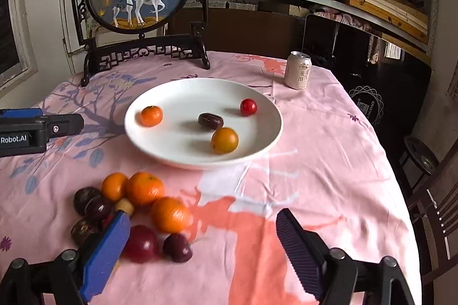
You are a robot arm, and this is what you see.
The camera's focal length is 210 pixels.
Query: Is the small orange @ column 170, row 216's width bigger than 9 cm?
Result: no
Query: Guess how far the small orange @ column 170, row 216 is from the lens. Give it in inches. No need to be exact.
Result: That's 8 in.
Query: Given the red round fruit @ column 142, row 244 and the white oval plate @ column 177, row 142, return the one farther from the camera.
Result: My answer is the white oval plate.
